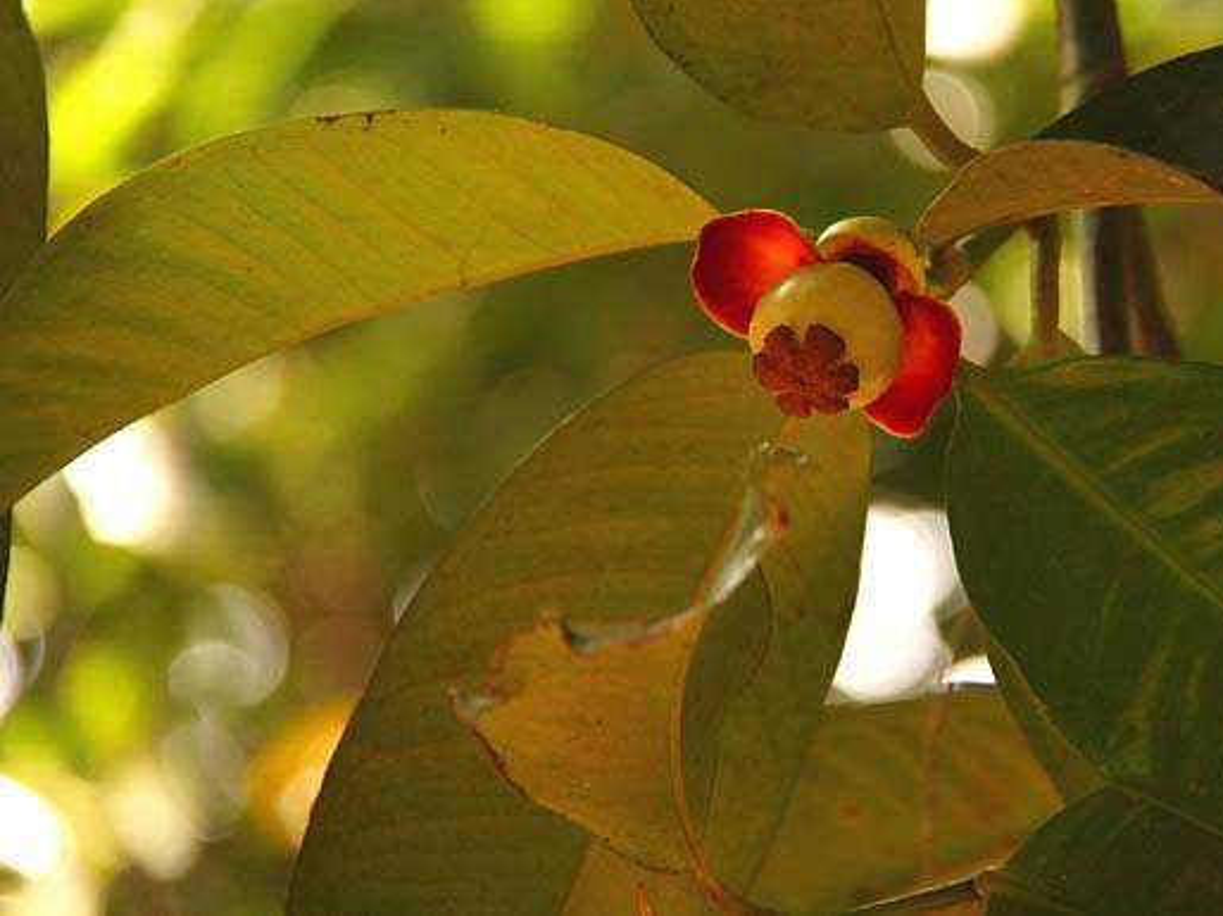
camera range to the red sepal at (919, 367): 68.2 centimeters.
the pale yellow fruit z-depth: 66.4 centimeters.
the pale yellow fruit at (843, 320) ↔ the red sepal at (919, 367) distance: 2.3 centimeters.
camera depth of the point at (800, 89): 68.4 centimeters.
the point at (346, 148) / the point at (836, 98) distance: 8.6 centimeters.
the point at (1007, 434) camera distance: 67.9 centimeters.
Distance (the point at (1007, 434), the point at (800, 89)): 7.0 centimeters.
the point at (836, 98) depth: 68.7 centimeters.
